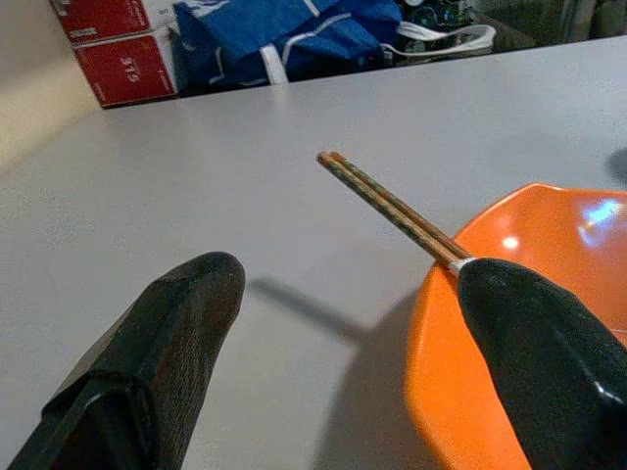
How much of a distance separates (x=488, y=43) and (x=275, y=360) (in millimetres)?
681

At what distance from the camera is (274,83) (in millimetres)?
661

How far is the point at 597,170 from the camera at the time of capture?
1.067ft

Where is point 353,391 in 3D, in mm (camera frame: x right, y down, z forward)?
(17, 79, 201)

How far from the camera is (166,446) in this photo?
0.065 meters

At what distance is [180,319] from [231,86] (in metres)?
0.714

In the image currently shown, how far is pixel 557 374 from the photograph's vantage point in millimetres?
64

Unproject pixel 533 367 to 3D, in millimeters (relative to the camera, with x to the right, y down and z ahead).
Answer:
(38, 23, 70)

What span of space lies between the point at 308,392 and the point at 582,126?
0.372 m

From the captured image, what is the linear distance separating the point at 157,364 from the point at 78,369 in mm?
12

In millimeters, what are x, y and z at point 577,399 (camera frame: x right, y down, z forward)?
(39, 25, 60)

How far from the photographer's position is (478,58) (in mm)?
620

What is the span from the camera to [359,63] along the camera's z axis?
0.689 meters

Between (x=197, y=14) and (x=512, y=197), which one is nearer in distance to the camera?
(x=512, y=197)

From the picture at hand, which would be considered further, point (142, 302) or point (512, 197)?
point (512, 197)

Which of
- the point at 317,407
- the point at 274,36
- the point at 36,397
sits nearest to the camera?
the point at 317,407

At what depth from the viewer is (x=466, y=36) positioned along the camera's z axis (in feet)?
2.340

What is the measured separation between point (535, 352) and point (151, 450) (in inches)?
2.59

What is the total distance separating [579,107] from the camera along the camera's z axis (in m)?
0.424

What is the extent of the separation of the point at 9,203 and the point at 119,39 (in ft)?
1.261

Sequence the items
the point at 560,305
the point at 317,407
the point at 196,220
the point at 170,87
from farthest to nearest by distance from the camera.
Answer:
the point at 170,87, the point at 196,220, the point at 317,407, the point at 560,305

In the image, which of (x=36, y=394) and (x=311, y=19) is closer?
(x=36, y=394)

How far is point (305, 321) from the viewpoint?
241mm
